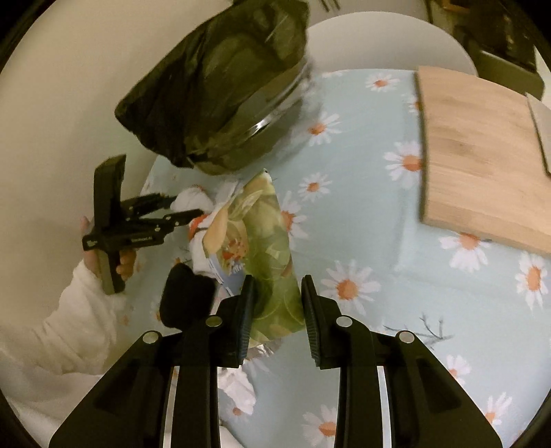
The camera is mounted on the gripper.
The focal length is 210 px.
What's the camera's distance to point (246, 194), in centimetres? Roughly is fine.
Estimated at 13 centimetres.
How much distance separates the camera from point (112, 265), in centimetres? Roughly is fine.
Depth: 23 centimetres.
How far into the scene is point (336, 223), counting from the camera, in centimetres? Roughly is fine.
About 21 centimetres from the camera.
How much distance separates the camera from point (346, 131), in centimetres? Roughly is fine.
Somewhere near 23 centimetres.
From the camera's point of view, is point (173, 331) or point (270, 337) farther away?
The farther one is point (173, 331).
What's the length of the vector from point (246, 194) to point (346, 131), in centimetres? Roughly is fine.
That's roughly 18 centimetres.
More than 44 centimetres between the camera and point (348, 160)? Reply YES or NO.
NO.
